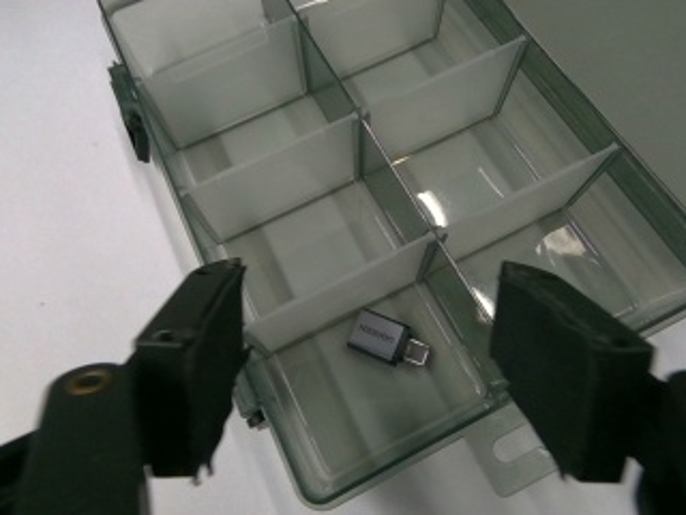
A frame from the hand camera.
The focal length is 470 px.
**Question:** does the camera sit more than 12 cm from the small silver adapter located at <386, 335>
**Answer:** Yes

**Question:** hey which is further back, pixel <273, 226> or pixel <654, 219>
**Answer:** Pixel <273, 226>

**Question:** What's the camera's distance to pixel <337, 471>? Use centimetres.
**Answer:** 15.2 cm

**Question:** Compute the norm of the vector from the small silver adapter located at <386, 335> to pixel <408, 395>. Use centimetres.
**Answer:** 2.2 cm

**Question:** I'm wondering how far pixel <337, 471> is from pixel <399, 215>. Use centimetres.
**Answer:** 8.8 cm

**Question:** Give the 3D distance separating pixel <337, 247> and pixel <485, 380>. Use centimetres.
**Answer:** 7.0 cm

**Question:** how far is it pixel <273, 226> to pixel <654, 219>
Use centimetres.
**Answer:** 12.8 cm

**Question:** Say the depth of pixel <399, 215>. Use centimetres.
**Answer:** 16.2 cm

